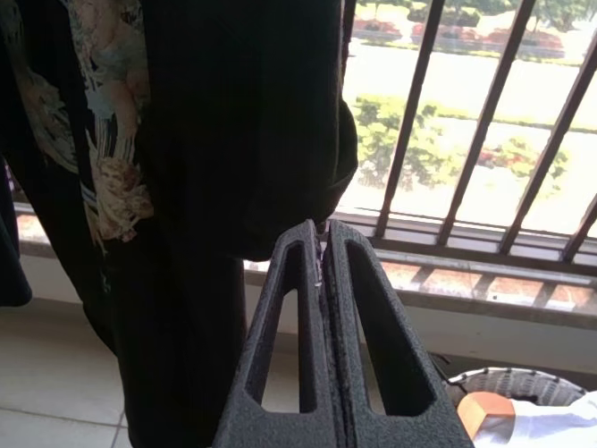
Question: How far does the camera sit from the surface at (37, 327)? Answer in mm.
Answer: 1418 millimetres

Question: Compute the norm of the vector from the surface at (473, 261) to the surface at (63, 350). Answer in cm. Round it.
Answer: 99 centimetres

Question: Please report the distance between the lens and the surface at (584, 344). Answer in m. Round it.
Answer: 1.33 metres

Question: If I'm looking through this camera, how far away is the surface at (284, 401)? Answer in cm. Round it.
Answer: 137 centimetres

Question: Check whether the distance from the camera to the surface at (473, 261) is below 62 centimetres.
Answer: no

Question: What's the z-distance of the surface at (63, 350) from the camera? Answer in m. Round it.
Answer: 1.39 metres

